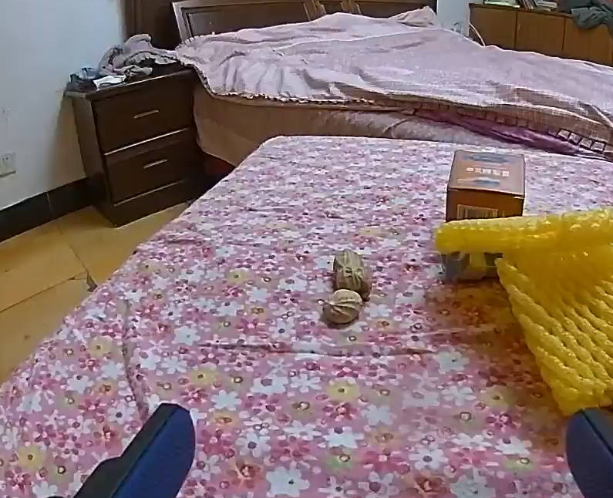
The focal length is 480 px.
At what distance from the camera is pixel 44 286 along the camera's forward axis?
53.92 inches

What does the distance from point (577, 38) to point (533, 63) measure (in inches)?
56.63

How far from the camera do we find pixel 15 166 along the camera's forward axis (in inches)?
64.45

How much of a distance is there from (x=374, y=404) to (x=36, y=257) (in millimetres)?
1715

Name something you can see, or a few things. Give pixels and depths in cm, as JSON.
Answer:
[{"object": "printed cardboard box", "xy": [486, 187], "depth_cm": 24.4}, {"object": "matt floral cotton cloth", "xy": [358, 461], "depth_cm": 14.8}]

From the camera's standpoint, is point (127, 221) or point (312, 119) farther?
point (127, 221)

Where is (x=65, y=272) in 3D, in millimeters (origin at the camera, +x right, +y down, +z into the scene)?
(-812, 66, 1439)

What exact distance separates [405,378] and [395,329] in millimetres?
31

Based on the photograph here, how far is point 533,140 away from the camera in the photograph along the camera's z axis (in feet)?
2.776

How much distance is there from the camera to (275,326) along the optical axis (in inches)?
8.62

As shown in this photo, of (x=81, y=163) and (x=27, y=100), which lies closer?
(x=27, y=100)

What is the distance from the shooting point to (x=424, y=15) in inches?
101.88

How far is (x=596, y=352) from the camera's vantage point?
145 millimetres

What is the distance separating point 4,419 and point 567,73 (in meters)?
1.846

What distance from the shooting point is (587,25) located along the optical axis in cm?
250.7

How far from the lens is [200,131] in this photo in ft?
5.626

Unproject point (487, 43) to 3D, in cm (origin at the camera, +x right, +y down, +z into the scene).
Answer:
(129.6, -156.5, 312.8)

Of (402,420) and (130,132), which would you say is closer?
(402,420)
